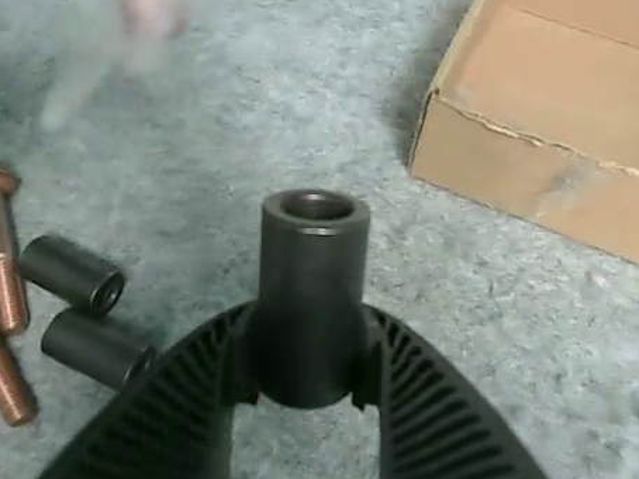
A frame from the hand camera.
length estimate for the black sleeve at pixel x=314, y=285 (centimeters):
4
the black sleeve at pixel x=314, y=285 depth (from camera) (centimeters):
10
